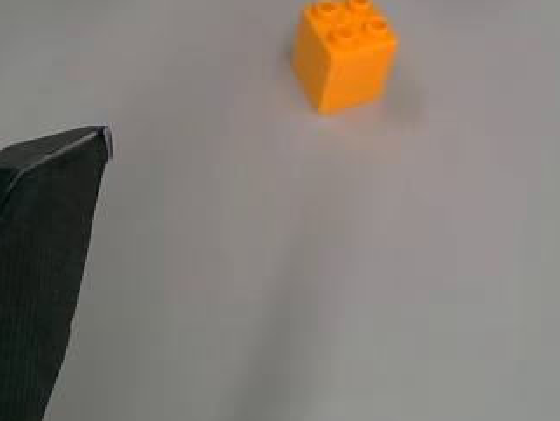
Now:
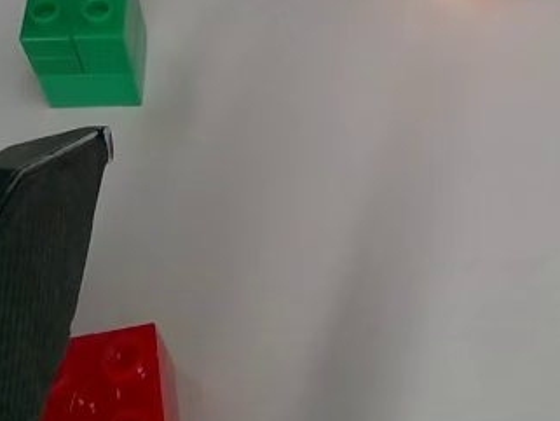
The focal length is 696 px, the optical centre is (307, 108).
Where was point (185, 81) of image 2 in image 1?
hidden
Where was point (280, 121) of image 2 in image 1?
[172, 246]
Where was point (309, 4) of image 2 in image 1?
[207, 130]
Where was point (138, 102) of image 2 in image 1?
hidden
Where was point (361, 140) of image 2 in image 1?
[249, 265]
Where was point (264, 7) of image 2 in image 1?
[164, 133]
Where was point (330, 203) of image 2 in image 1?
[216, 328]
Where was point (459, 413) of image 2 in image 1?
out of view
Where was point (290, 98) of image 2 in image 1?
[184, 224]
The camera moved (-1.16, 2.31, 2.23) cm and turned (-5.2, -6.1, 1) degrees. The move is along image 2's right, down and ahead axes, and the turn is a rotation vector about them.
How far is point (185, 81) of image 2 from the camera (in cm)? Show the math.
Match in image 1: hidden, so can't triangulate
Estimated depth ≈ 24.2 cm
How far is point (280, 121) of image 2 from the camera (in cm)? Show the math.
Match in image 1: (172, 246)
Lens distortion: small
With the camera's turn undone = (172, 246) rotated by (5.2, 6.1, -1) degrees = (251, 181)
Parallax in y = 181 − 121 = 60 px
Pixels from centre = 181 − 108 = 73 px
Depth = (focal length × move down − pixels from centre × move ahead) ÷ parallax = (696 × 2.31 − 73 × 2.23) ÷ 60 = (1607.76 − 162.79) ÷ 60 = 1444.97 ÷ 60 = 24.1 cm
